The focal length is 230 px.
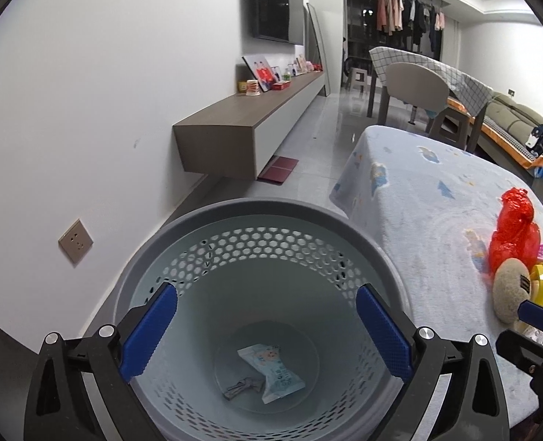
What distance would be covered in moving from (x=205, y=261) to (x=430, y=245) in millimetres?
287

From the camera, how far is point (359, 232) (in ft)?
0.697

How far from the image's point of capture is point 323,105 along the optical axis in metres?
2.395

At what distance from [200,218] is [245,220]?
5.4cm

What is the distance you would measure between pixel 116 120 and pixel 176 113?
0.916 feet

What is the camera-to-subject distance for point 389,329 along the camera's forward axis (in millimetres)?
75

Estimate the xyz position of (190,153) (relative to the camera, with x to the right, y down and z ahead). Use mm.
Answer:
(-307, -256, 787)

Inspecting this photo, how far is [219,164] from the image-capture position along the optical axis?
0.789 metres

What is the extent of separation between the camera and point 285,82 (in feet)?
3.985

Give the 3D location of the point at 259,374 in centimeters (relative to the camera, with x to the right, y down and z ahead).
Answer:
(-2.0, 25.8, 31.5)

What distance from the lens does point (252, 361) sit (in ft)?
1.023

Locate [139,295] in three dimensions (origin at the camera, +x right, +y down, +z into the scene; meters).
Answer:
(-0.133, 0.076, 0.190)

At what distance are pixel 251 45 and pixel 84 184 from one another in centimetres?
125.3

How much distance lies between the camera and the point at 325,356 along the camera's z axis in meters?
0.313

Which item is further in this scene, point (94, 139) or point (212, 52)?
point (212, 52)

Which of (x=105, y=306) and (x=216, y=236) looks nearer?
(x=216, y=236)

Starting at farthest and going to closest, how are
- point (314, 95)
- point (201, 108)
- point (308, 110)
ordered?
point (308, 110)
point (314, 95)
point (201, 108)

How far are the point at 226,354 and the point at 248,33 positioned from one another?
153.3 centimetres

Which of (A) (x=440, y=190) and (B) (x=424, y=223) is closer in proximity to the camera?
(B) (x=424, y=223)

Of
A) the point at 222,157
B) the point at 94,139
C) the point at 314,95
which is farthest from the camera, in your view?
the point at 314,95

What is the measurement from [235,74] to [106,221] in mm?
990

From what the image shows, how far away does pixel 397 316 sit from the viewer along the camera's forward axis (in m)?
0.078

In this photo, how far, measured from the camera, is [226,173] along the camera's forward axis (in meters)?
0.809
